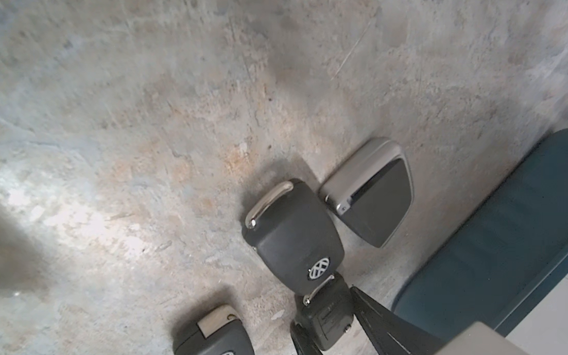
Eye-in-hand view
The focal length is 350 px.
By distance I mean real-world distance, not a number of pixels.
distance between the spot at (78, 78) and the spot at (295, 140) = 0.076m
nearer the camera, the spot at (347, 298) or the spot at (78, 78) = The spot at (78, 78)
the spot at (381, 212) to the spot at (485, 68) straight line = 0.090m
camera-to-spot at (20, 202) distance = 0.080m
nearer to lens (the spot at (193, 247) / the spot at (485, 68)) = The spot at (193, 247)
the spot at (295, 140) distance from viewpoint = 0.133m
